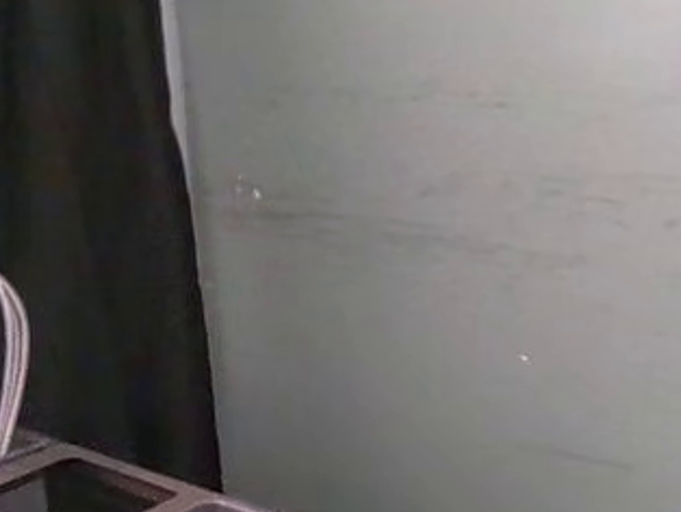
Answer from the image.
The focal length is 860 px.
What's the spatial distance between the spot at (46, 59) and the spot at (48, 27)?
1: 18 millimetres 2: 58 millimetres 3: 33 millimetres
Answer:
3
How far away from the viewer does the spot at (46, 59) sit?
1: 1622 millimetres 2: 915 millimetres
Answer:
2
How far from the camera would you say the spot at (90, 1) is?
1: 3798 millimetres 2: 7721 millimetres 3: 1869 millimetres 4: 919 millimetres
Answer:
4
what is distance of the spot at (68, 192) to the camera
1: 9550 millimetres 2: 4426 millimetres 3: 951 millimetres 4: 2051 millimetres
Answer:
3
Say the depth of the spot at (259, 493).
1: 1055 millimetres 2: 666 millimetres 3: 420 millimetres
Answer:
1
